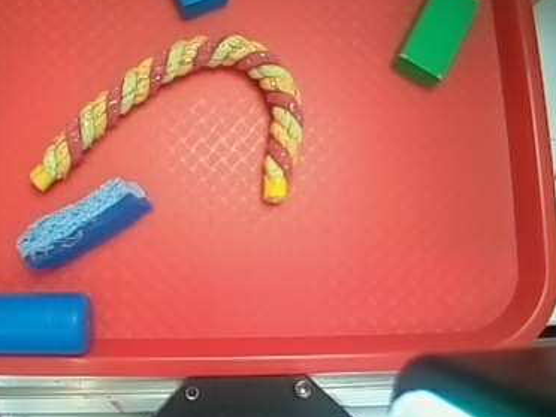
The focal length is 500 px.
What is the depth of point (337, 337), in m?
0.28
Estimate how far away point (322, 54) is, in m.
0.30
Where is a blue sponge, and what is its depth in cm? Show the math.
Location: (84, 221)
Edges: (23, 257), (142, 191)
Size in pixels = √((142 − 23)² + (257 − 191)²) = 136 px
Physical size ≈ 7.1 cm
Distance from the camera = focal length × physical size / size in pixels = 500 × 7.1 / 136 = 26.1 cm
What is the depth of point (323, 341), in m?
0.28
